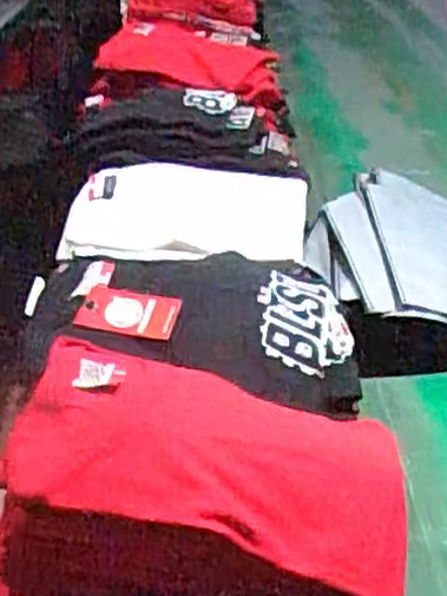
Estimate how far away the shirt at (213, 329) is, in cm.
86.5
